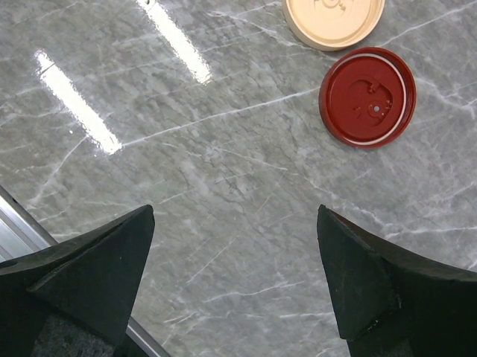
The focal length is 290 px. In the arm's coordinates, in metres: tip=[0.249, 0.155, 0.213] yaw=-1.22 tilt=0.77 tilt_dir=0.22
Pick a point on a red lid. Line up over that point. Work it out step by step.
Red lid: pixel (368, 88)
Going straight down, the gripper lands at: (221, 172)
Error right in the image ≈ 0.181 m
Error up in the image ≈ 0.101 m
Image right, in the arm's axes = (cos(yaw), sin(yaw)) = (cos(-1.22), sin(-1.22)) = (0.344, -0.939)
Image up, in the arm's axes = (-sin(yaw), cos(yaw)) = (0.939, 0.344)
Move = error right × image right + error up × image up = 0.181 × (0.344, -0.939) + 0.101 × (0.939, 0.344) = (0.157, -0.135) m
Target = tip + move = (0.249, 0.155) + (0.157, -0.135) = (0.406, 0.020) m
Length of the move = √(0.157² + (-0.135)²) = 0.207 m
Lined up before moving (within 0.02 m)? 0.207 ≥ 0.02, so no
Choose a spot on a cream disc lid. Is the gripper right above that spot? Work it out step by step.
Cream disc lid: pixel (329, 25)
Going straight down, the gripper lands at: (221, 172)
Error right in the image ≈ 0.127 m
Error up in the image ≈ 0.172 m
Image right, in the arm's axes = (cos(yaw), sin(yaw)) = (cos(-1.22), sin(-1.22)) = (0.344, -0.939)
Image up, in the arm's axes = (-sin(yaw), cos(yaw)) = (0.939, 0.344)
Move = error right × image right + error up × image up = 0.127 × (0.344, -0.939) + 0.172 × (0.939, 0.344) = (0.205, -0.060) m
Target = tip + move = (0.249, 0.155) + (0.205, -0.060) = (0.454, 0.095) m
Length of the move = √(0.205² + (-0.060)²) = 0.214 m
Lined up (within 0.02 m)? 0.214 ≥ 0.02, so no
